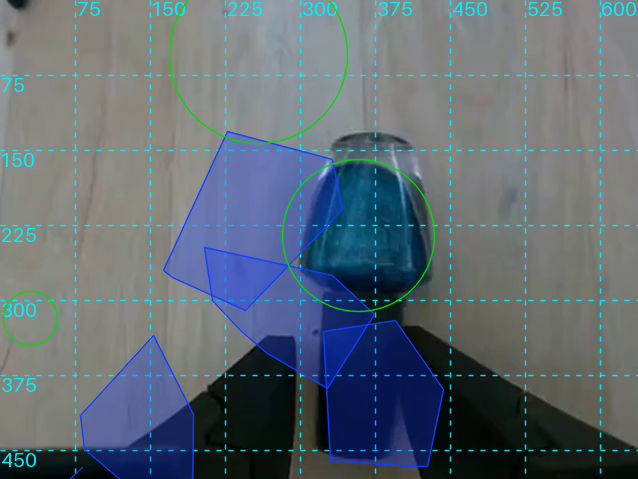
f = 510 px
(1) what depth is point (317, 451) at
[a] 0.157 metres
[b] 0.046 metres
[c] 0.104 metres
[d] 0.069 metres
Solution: [c] 0.104 metres
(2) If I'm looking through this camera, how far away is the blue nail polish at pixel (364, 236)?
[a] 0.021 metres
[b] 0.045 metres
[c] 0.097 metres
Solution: [c] 0.097 metres
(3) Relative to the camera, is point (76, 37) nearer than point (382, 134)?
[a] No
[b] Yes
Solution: [a] No
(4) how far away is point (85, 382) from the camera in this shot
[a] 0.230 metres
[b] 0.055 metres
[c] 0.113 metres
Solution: [c] 0.113 metres
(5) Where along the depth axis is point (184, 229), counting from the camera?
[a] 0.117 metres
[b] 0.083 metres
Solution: [a] 0.117 metres
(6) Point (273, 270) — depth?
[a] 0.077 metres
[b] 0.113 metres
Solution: [b] 0.113 metres
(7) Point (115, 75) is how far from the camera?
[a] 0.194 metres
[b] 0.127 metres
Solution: [b] 0.127 metres
